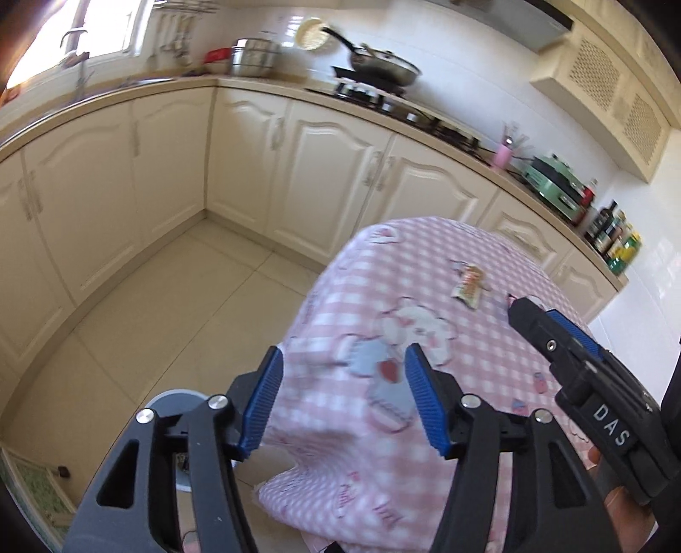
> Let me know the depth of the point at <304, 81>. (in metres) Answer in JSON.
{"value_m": 1.186}
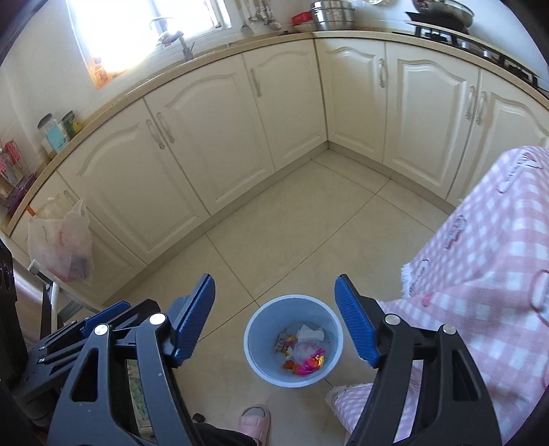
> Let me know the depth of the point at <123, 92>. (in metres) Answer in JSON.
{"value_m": 0.837}
